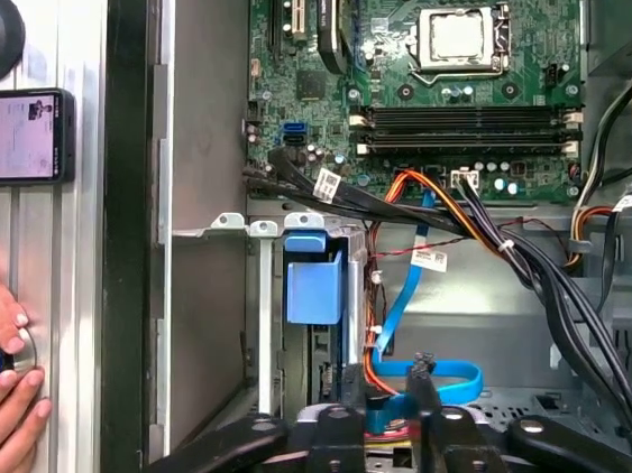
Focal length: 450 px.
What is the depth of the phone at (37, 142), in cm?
37.3
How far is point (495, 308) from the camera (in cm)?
33.6
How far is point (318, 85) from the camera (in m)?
0.332
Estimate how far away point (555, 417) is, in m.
0.303
